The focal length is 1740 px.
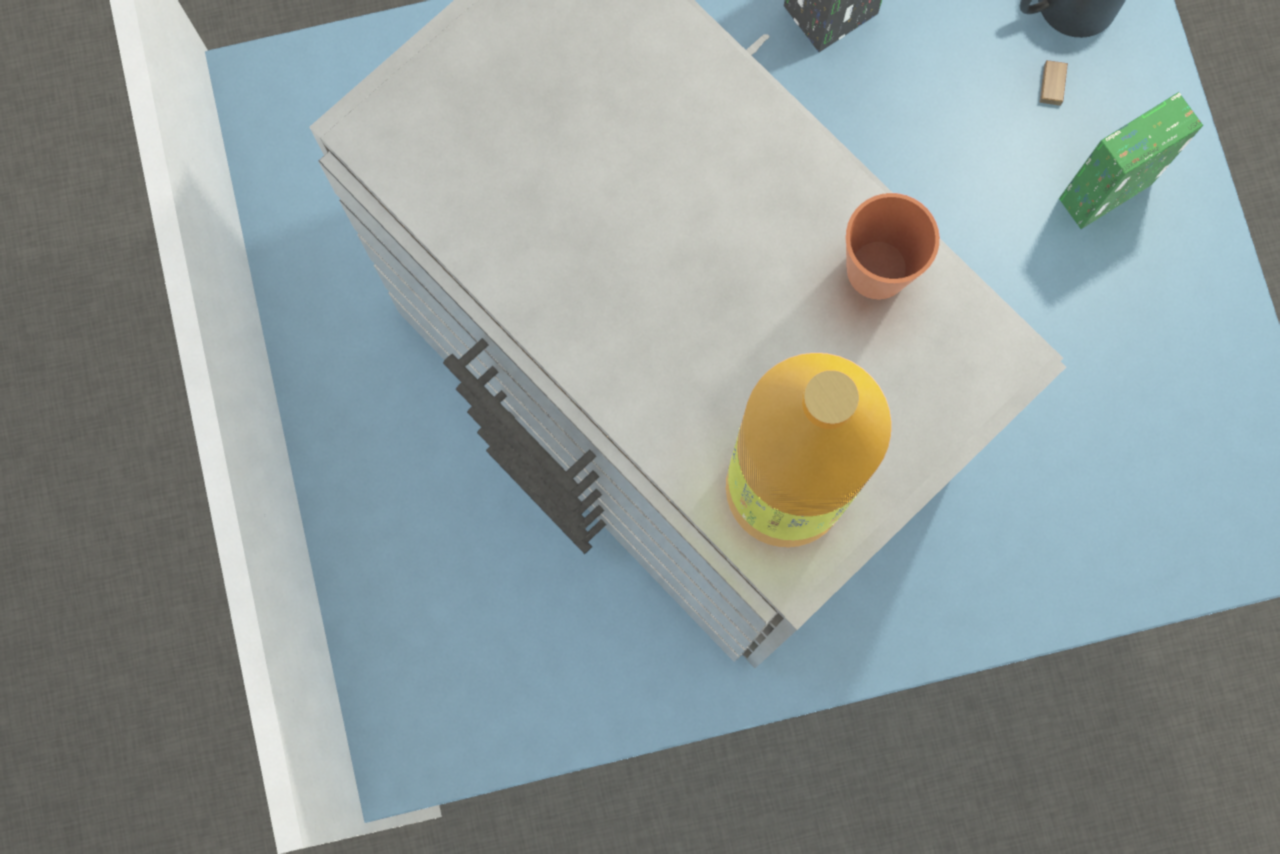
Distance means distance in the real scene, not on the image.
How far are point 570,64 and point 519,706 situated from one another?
0.67 m

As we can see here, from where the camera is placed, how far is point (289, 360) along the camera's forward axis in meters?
1.77

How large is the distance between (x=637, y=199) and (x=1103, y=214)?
0.69 m

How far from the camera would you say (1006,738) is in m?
2.33

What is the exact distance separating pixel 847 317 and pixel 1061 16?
689 millimetres

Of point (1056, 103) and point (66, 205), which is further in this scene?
point (66, 205)

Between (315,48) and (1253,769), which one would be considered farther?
(1253,769)

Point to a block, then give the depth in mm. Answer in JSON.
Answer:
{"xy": [1053, 82], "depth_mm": 1816}

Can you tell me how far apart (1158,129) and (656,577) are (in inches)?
25.13

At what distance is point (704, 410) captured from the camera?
50.19 inches

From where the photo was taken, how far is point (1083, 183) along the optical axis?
1728 mm

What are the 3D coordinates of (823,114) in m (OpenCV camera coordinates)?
(0.192, -0.328, 1.824)

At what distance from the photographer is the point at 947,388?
127.8 cm

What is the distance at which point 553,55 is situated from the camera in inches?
52.32

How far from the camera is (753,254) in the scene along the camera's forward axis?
129.8 centimetres

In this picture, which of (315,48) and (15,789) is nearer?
(315,48)

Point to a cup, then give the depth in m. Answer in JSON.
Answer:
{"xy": [889, 244], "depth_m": 1.295}

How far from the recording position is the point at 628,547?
1.68 meters

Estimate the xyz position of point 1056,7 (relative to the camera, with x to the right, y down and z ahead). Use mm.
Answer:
(432, -435, 1805)
